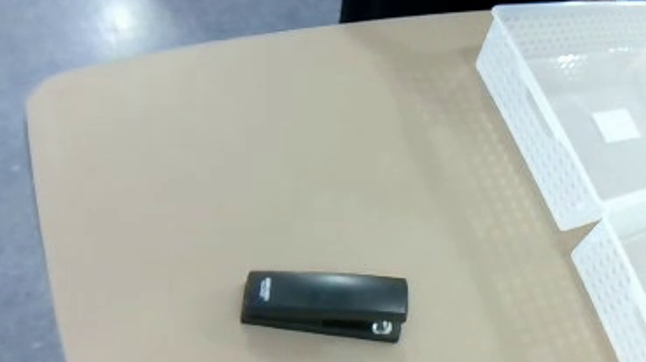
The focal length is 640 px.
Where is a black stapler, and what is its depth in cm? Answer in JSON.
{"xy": [331, 305], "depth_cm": 42.7}
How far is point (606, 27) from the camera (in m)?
0.629
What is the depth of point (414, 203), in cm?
53.3
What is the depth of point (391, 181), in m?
0.537
